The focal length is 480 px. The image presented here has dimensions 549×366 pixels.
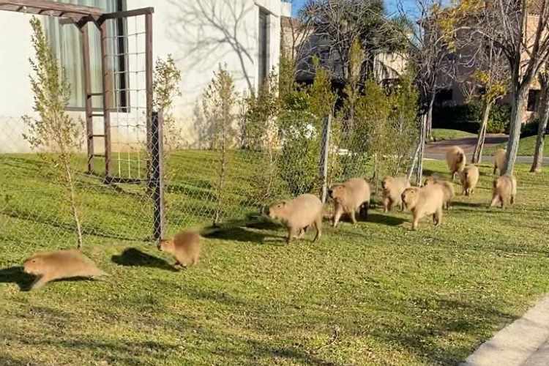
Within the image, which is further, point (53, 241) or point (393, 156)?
point (393, 156)

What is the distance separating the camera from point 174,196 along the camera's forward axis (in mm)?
7770

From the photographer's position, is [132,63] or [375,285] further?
[132,63]

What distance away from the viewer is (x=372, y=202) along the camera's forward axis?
8953mm

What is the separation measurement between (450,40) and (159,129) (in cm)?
1186

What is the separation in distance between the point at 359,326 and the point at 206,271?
6.02 feet

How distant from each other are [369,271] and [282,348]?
2.13 meters

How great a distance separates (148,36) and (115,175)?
267 centimetres

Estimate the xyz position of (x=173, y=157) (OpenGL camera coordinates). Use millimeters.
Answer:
(-2282, 568, -10875)

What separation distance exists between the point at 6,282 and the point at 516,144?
1067 cm

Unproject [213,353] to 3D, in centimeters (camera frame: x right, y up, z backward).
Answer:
(-41, -114, -323)

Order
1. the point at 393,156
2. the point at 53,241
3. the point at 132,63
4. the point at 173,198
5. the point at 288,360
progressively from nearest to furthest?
1. the point at 288,360
2. the point at 53,241
3. the point at 173,198
4. the point at 393,156
5. the point at 132,63

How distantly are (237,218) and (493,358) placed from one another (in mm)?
4296

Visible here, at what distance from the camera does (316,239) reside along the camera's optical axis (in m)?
6.41

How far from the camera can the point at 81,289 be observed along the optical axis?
4.28 meters

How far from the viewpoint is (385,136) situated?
31.2ft

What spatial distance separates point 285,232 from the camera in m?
6.68

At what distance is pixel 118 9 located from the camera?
12.3 meters

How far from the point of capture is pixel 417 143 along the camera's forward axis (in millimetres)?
10547

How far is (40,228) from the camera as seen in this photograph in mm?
5859

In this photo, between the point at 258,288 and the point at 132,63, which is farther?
the point at 132,63

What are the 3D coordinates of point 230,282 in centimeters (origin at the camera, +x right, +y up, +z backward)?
(-43, -97, -470)

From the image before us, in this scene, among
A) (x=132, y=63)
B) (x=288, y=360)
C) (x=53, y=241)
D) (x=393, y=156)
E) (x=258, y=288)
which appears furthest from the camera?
(x=132, y=63)
